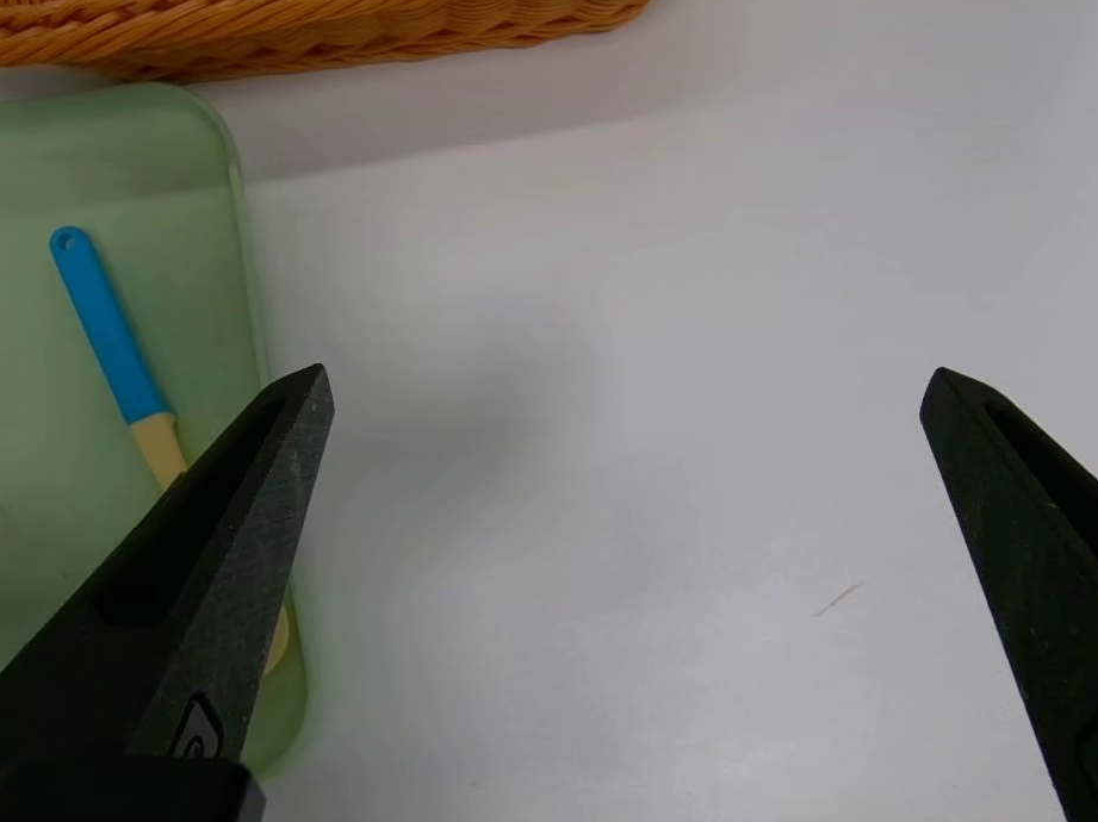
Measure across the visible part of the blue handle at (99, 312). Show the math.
Physical size ≈ 8.0 cm
Endpoints: (60, 229), (148, 416)
Size in the image = √((148 − 60)² + (416 − 229)²) = 207 px
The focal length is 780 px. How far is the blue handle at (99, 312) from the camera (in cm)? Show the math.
Distance from the camera = focal length × physical size ÷ size in the image = 780 × 8.0 ÷ 207 = 30.1 cm
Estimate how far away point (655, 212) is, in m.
0.32
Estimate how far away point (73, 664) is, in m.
0.07
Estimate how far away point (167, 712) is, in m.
0.07
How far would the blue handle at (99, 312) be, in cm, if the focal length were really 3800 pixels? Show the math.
Distance from the camera = focal length × physical size ÷ size in the image = 3800 × 8.0 ÷ 207 = 146.9 cm
